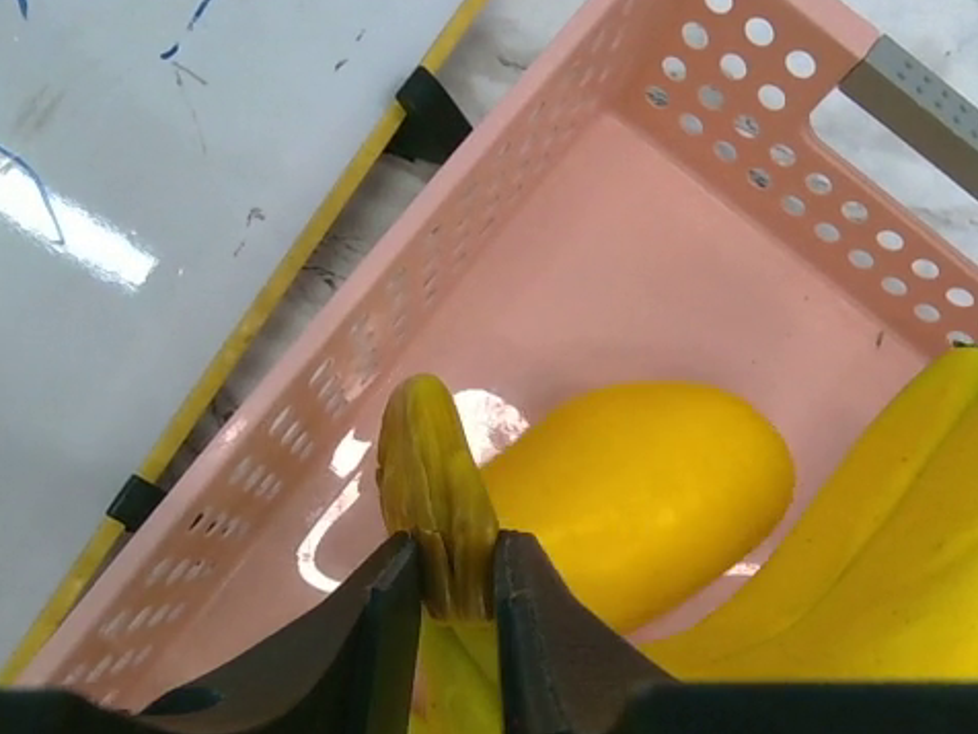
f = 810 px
<question>fingertips—the pink slotted basket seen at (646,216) distance?</question>
<answer>~18.0 centimetres</answer>
